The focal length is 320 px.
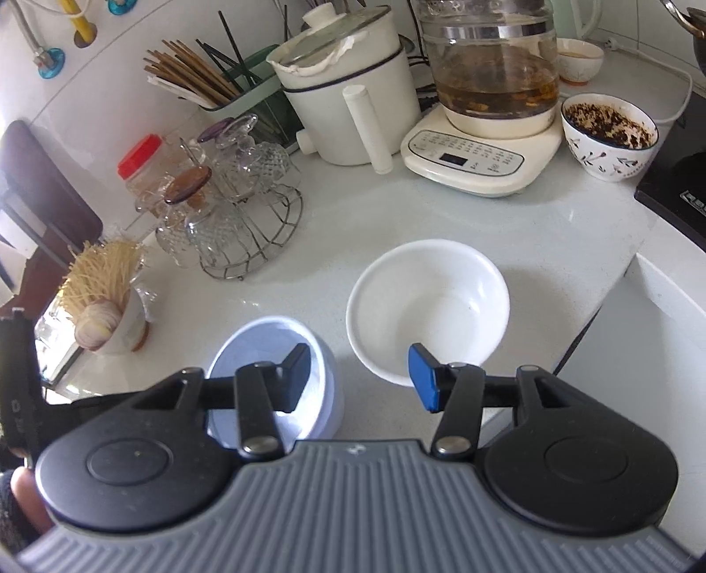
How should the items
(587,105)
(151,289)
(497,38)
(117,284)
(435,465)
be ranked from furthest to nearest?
(151,289), (117,284), (587,105), (497,38), (435,465)

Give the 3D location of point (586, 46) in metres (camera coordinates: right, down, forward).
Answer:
(0.419, -0.412, 0.378)

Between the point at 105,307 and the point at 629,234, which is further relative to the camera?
the point at 105,307

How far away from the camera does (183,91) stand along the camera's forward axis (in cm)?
38.1

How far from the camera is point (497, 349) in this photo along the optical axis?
0.784 ft

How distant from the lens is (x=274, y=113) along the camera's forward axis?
0.472 m

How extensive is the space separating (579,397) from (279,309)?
308mm

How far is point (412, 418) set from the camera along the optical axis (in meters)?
0.230

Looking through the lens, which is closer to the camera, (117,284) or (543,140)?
(543,140)

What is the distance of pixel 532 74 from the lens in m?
0.262

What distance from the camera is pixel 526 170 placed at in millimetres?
290

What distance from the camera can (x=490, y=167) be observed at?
307 mm

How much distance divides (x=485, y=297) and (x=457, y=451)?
0.672 ft

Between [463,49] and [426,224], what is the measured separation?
197 mm

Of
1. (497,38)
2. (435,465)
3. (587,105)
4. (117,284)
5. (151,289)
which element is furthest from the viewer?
(151,289)

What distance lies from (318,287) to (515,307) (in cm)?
19.5

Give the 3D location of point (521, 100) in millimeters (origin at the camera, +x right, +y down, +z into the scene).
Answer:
(176, -183, 285)

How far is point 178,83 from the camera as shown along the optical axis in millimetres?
373

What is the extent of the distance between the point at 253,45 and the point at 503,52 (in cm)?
44.1

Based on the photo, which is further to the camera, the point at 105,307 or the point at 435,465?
the point at 105,307

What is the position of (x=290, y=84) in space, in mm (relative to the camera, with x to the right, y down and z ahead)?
(-85, -231, 353)

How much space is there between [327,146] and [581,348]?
0.392m

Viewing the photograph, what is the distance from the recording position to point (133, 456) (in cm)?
4.3
